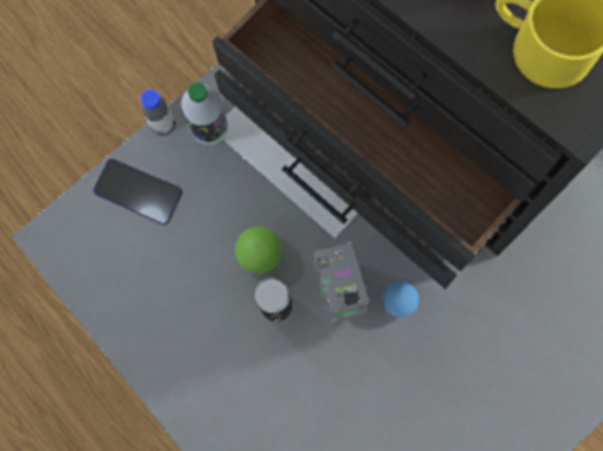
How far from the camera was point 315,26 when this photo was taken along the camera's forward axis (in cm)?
130.8

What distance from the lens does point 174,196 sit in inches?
64.42

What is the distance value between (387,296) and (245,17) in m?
0.499

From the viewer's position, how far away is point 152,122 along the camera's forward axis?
5.230 feet

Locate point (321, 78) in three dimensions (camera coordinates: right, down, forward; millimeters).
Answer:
(31, -220, 1432)

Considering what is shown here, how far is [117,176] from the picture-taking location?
164.6cm

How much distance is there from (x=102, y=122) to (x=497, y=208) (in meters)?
1.501

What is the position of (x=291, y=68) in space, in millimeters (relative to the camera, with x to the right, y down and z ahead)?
(-15, -236, 1437)

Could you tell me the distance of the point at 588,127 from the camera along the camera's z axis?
1.076 metres

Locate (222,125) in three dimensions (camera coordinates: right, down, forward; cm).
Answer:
(-13.3, -16.7, 160.5)

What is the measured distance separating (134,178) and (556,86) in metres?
0.805

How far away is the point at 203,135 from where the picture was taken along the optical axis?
161.0cm

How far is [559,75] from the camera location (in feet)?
3.437

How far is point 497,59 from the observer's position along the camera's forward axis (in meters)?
1.094

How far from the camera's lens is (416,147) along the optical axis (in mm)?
1407
